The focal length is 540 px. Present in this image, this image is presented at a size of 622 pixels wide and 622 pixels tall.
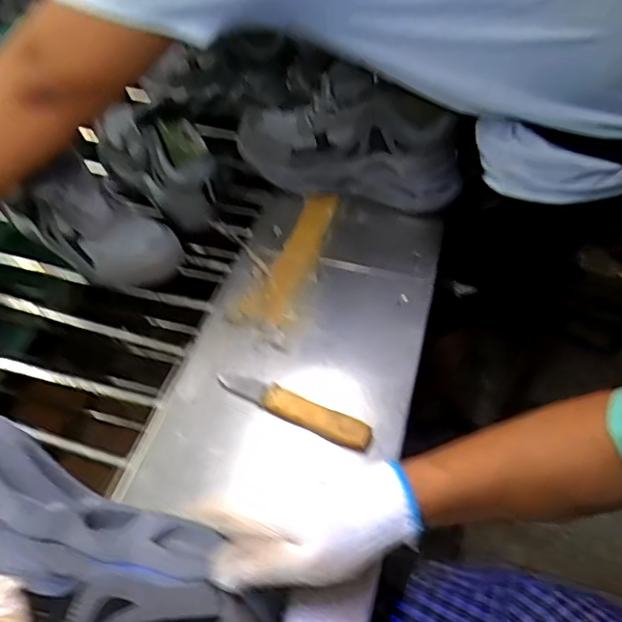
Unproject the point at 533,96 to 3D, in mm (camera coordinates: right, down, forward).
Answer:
(213, -205, 520)

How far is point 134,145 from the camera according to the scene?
0.773m

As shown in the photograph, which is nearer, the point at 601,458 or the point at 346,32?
the point at 601,458

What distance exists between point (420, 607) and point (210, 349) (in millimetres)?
336

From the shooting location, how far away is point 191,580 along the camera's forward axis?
1.093 feet

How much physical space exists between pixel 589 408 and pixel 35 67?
1.893 ft

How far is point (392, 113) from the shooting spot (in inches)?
24.76

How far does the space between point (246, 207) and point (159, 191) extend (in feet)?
0.382

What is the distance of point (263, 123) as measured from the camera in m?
0.732

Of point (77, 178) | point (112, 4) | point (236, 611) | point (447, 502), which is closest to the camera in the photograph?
point (236, 611)

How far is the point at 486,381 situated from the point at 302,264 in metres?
0.948

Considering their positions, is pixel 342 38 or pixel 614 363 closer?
pixel 342 38

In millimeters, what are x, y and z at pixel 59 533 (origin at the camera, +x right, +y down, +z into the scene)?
(-136, 120, 291)

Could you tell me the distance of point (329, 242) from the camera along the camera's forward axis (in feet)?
2.168

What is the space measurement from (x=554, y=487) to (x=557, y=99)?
362mm

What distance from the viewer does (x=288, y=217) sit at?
2.425ft

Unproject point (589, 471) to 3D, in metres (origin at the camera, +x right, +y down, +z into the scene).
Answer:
(0.209, 0.121, 0.406)

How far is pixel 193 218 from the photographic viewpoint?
726 mm

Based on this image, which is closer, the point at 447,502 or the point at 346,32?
the point at 447,502

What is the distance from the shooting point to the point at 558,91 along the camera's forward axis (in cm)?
52.3

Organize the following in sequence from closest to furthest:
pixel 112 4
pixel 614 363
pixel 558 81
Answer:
pixel 112 4 → pixel 558 81 → pixel 614 363

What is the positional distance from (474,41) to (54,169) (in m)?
0.469

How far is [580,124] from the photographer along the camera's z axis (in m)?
0.537
